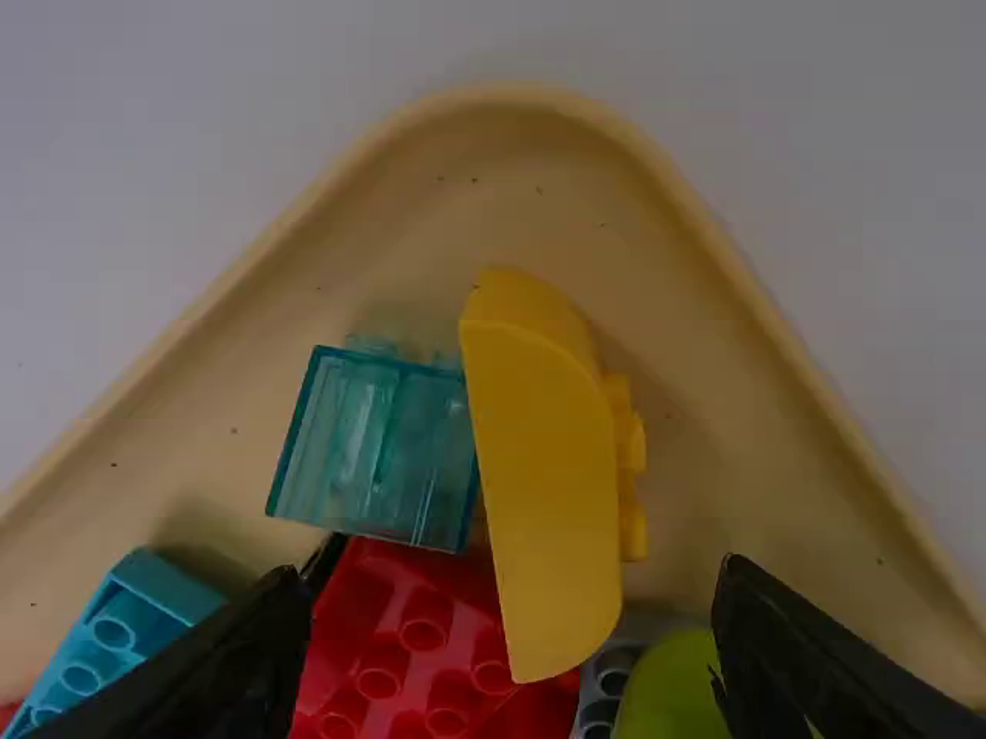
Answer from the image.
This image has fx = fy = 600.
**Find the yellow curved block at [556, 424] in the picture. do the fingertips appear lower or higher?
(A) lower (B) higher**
(A)

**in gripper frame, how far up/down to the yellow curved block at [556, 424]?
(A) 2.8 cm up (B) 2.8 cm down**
(A)

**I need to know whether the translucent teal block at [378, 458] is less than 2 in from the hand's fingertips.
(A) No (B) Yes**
(B)

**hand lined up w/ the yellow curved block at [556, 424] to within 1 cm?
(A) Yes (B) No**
(B)

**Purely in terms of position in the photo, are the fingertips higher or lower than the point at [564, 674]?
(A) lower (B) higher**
(B)

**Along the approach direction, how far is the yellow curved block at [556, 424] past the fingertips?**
0.5 cm

